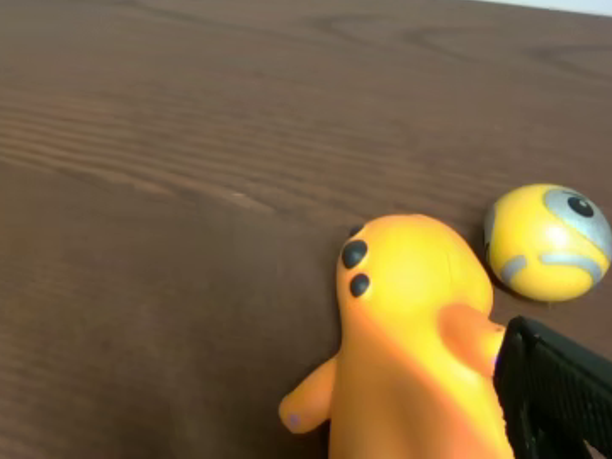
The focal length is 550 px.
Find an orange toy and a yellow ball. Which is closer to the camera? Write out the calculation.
Orange toy: at (402, 390), depth ≈ 18.8 cm
Yellow ball: at (546, 226), depth ≈ 25.5 cm
Depths: 18.8 < 25.5
Answer: orange toy
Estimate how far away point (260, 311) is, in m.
0.28
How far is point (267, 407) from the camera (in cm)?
23.9
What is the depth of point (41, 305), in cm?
27.5
